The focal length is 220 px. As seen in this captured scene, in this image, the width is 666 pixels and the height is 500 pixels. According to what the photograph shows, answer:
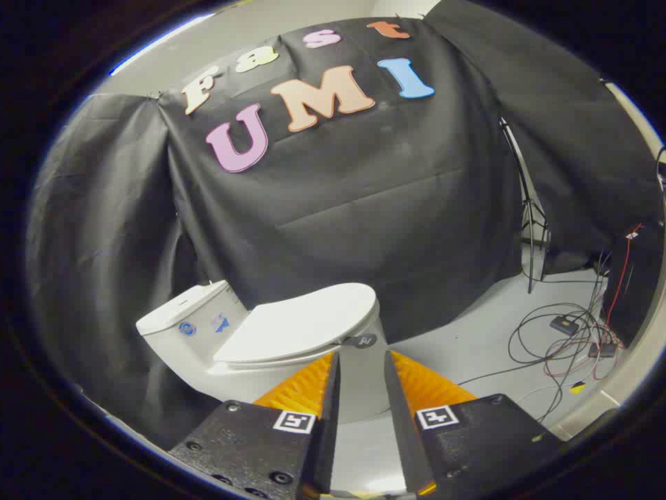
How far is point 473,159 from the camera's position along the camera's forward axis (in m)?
0.69

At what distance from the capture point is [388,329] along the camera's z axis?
0.98 metres

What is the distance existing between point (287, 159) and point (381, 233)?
20.24 inches

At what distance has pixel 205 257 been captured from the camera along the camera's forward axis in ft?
3.12

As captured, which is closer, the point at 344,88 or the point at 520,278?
the point at 344,88

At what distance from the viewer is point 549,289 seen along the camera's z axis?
653mm

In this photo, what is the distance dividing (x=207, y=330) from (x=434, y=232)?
2.832 feet

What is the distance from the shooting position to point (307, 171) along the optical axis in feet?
2.72

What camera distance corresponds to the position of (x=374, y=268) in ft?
2.94

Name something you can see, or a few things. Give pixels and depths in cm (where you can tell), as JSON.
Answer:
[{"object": "tank", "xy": [189, 316], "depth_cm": 43.9}, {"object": "white one-piece toilet", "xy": [274, 360]}, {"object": "stand", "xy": [528, 222], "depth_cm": 82.6}, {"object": "black cloth wall", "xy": [358, 208], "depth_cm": 83.6}, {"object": "grey floor", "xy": [476, 340]}]

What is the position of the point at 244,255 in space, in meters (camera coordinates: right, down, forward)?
(-0.409, 0.029, 0.973)

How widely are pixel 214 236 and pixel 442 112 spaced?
3.916ft

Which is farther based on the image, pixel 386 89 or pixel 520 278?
pixel 520 278

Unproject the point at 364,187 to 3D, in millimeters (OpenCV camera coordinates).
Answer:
(114, -269, 809)

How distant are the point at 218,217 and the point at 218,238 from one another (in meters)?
0.12

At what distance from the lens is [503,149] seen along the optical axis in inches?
26.83

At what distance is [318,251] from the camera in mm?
914
